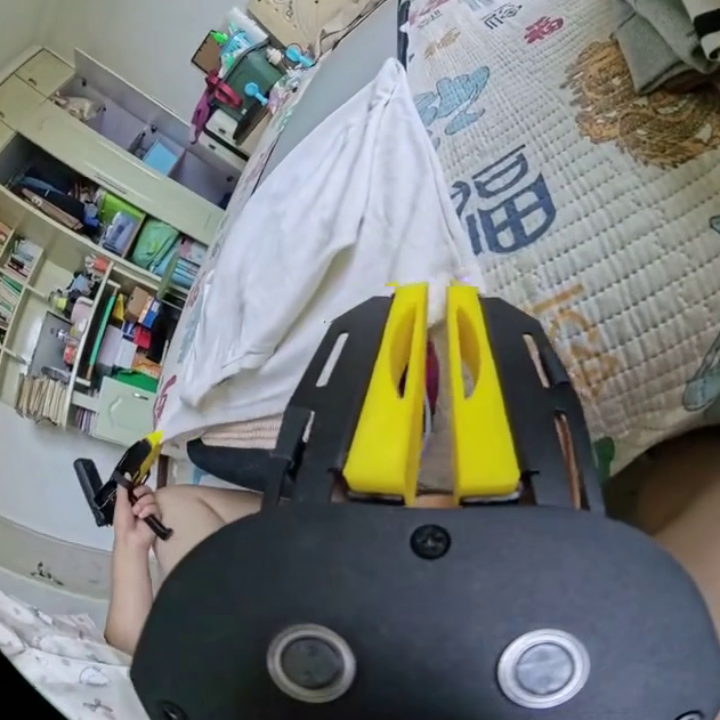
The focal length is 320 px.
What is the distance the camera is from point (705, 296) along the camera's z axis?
0.163 metres

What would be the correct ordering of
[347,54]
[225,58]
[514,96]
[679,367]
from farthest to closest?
[225,58] → [347,54] → [514,96] → [679,367]

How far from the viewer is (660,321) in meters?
0.196

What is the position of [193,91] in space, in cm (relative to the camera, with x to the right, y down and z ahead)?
(-296.2, -394.7, 370.9)

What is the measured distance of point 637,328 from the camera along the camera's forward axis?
0.692 ft

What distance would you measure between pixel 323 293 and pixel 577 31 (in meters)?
0.659

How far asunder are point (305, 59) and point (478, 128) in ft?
11.997

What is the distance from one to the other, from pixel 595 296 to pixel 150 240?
5.764m

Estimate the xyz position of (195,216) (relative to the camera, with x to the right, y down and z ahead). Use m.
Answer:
(-2.886, -2.234, 4.837)

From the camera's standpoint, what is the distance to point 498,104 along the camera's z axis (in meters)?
0.382

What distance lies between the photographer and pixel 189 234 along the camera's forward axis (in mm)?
4743

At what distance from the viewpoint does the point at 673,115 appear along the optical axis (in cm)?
17.0

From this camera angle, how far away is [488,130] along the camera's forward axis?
1.256 ft

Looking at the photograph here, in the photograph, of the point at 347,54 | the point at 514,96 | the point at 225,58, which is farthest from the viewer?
the point at 225,58

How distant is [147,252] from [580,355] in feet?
18.722

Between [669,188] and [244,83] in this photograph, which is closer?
[669,188]

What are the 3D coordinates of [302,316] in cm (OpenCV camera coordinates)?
(-9.4, -6.8, 52.9)

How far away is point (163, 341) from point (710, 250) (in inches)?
238.08

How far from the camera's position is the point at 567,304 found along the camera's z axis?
262 mm

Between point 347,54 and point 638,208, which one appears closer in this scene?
point 638,208

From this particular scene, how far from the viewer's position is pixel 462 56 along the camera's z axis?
0.495 meters

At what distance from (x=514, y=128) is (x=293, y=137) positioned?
1157 mm

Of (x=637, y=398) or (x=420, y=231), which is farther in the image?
(x=420, y=231)
